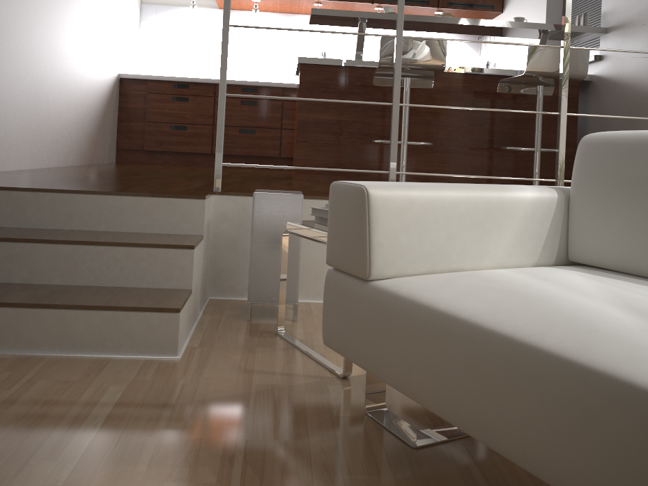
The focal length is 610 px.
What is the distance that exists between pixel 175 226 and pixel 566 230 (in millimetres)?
1414

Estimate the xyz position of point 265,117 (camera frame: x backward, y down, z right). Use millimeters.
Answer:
(-5456, -1137, -531)

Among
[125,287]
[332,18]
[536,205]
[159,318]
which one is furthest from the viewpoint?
[332,18]

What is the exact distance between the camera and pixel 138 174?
3.64 metres

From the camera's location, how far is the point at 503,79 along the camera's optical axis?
388 centimetres

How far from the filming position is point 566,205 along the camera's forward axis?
1.61m

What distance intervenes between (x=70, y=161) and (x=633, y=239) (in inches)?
151

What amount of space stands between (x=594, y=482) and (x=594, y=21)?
13.4ft

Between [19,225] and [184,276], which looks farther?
[19,225]

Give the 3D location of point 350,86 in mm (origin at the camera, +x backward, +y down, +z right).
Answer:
(-3813, -996, 173)

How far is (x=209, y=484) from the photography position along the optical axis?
1.25 meters

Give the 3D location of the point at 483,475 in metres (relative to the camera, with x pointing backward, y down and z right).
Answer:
(-1.34, 0.47, 0.33)

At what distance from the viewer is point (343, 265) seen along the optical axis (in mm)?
1394

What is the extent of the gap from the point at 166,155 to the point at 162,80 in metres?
0.68

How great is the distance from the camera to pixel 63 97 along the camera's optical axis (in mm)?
4002

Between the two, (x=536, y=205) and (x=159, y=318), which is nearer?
(x=536, y=205)

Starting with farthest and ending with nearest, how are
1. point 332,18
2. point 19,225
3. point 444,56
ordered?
1. point 332,18
2. point 444,56
3. point 19,225

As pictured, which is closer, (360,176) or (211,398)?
(211,398)

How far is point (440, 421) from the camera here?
158 cm

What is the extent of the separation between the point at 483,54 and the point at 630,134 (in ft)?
16.1

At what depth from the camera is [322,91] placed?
12.5ft

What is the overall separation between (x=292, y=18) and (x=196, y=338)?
461 cm

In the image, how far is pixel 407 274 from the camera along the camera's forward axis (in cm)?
137
